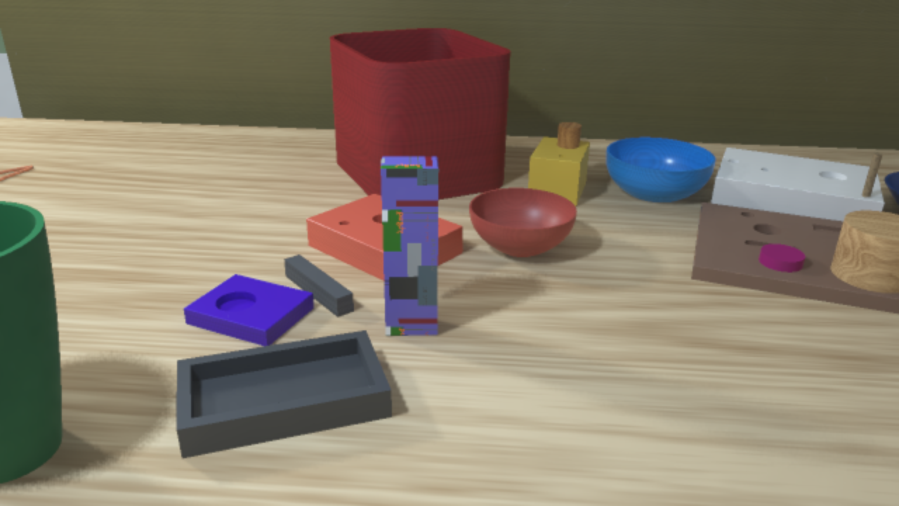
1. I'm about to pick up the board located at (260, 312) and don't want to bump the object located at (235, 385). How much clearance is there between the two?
2.7 cm.
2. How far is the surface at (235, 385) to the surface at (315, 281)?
11.5 cm.
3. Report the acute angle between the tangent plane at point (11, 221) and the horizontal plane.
87°.
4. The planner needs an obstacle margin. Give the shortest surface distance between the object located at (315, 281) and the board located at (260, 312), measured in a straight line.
0.6 cm.
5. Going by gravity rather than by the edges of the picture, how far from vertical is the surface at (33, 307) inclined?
6°.
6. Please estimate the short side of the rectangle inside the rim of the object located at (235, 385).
4.9 cm.
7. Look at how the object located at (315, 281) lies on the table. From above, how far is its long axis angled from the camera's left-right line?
51°.
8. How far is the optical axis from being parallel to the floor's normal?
64°.
